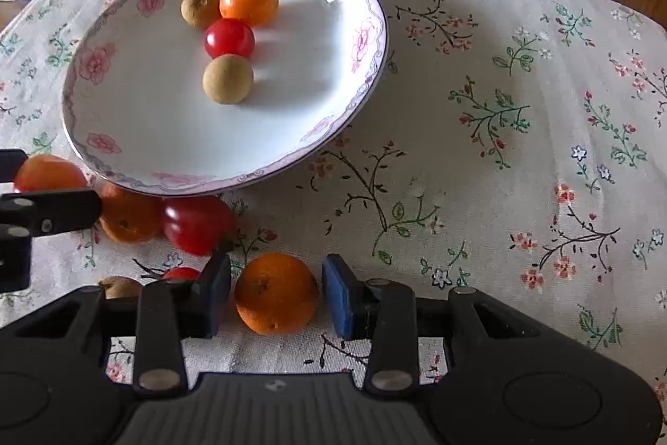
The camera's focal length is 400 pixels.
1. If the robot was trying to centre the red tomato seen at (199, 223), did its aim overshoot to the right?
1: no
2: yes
2
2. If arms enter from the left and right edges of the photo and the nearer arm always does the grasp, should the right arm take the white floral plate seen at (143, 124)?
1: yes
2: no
2
